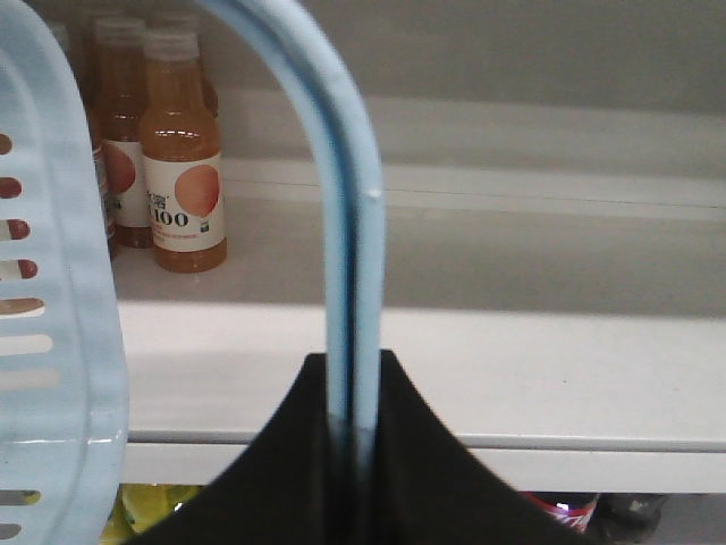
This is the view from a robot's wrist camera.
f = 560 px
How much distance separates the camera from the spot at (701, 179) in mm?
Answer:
649 millimeters
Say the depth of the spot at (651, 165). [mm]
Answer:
638 millimeters
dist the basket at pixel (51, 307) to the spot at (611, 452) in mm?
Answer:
334 millimeters
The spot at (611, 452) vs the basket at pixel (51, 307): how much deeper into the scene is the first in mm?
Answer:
117 millimeters
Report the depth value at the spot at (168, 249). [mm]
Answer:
495 millimeters
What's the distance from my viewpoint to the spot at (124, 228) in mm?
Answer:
531 millimeters
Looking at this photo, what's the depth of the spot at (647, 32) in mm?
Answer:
565 millimeters
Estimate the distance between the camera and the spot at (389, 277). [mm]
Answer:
522 millimeters
